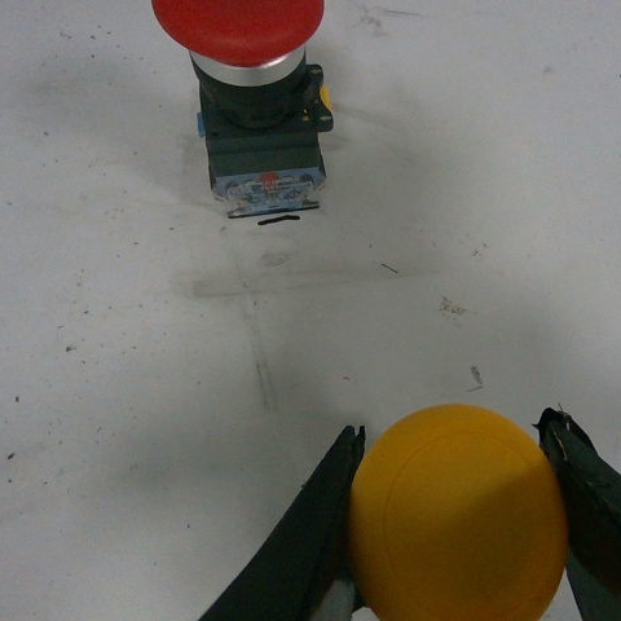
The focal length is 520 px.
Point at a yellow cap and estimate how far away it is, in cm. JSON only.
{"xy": [459, 529], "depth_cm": 7.6}
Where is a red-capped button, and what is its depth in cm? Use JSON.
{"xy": [241, 32], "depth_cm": 11.5}
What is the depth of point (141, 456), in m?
0.150
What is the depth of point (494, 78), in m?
0.215
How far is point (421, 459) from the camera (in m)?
0.079
